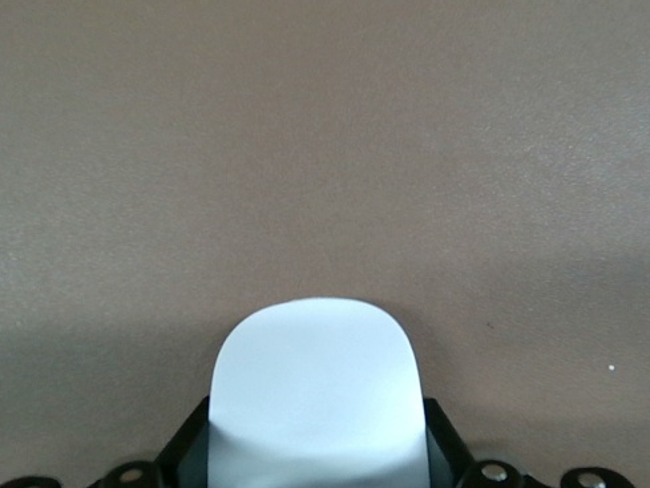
1. Work out how far the mouse at (318, 412) is from the spot at (420, 298).
0.045 meters
2. Distance of the mouse at (318, 412) from the lens?
0.131 meters
3. Checking: how far is the spot at (553, 101) from the spot at (114, 57)?
0.136 meters
4. Estimate how far the spot at (508, 398) lies from the spot at (644, 291) in the physical scene.
0.051 meters
5. Is it more than 0.1 meters from the camera to the spot at (644, 291)? (Y/N)
Y
6. Does the spot at (114, 57) lie beyond 0.4 meters of the camera? (Y/N)
N
7. What's the range from the camera to the spot at (508, 398)?
0.148 meters
8. Could you estimate how far the spot at (553, 101) is from the camera?
0.150 meters
